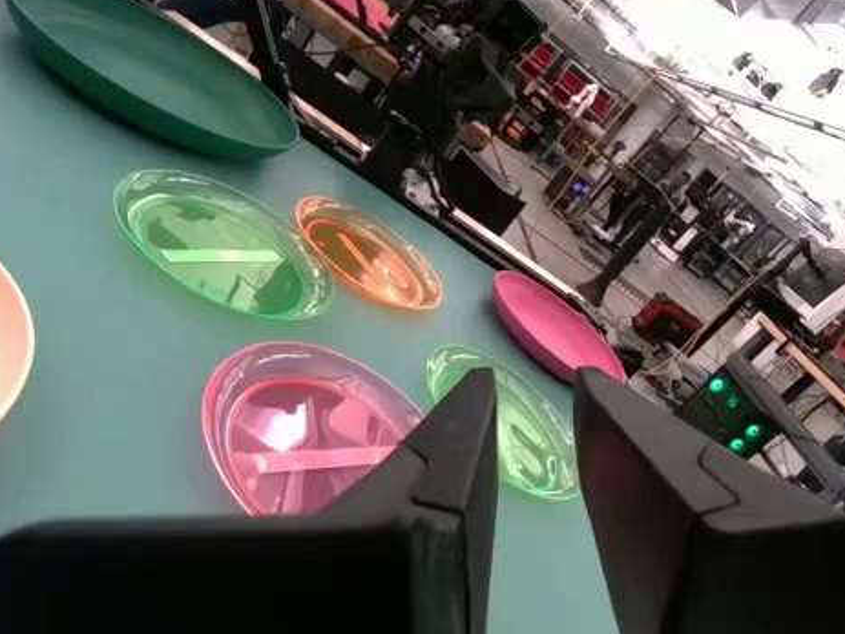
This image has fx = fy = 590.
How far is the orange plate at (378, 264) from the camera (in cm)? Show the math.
Actual span ≈ 16.0 cm
Edges: (299, 202), (433, 307)
Span in the image = √((433 − 299)² + (307 − 202)²) = 170 px
Depth = focal length × actual span / span in the image = 590 × 16.0 / 170 = 55.5 cm
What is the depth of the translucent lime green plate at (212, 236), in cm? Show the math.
Actual span ≈ 16.4 cm
Edges: (122, 181), (326, 309)
Span in the image = √((326 − 122)² + (309 − 181)²) = 241 px
Depth = focal length × actual span / span in the image = 590 × 16.4 / 241 = 40.1 cm
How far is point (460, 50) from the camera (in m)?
0.545
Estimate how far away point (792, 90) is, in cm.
442.3
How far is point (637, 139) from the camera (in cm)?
469.0
